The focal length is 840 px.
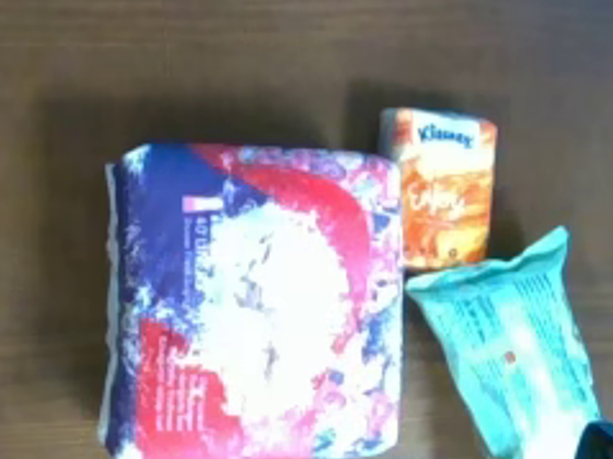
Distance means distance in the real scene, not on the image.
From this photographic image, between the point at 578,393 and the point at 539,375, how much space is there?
0.021 metres

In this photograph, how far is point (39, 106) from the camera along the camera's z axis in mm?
377

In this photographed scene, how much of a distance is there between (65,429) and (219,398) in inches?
3.48

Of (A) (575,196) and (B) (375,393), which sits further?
(A) (575,196)

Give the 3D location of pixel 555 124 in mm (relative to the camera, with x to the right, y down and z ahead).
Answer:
(126, -55, 457)

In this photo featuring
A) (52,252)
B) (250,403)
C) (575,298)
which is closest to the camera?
(250,403)

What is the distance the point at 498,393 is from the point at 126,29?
24.0 cm

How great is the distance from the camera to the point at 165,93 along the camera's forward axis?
1.296 ft

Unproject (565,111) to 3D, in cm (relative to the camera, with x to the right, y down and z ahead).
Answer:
(13.2, -6.2, 45.9)

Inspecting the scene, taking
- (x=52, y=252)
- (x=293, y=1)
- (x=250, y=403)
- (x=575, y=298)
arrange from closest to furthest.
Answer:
(x=250, y=403) < (x=52, y=252) < (x=293, y=1) < (x=575, y=298)

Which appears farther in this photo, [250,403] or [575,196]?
[575,196]

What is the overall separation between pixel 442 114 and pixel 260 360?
15.1cm

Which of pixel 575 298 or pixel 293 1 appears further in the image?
pixel 575 298

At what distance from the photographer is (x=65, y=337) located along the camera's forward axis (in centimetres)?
37.9

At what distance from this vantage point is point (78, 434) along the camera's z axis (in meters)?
0.380

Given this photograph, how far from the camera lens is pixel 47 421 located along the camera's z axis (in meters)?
0.376

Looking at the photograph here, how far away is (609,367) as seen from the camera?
18.23 inches

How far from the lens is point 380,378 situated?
366 millimetres

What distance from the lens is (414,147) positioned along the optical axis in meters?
0.403

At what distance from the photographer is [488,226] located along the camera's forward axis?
420 millimetres

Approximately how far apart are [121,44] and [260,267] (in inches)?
5.23

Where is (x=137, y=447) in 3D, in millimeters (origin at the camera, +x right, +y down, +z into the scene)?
(-69, 88, 335)

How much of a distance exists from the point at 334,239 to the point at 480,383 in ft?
0.326
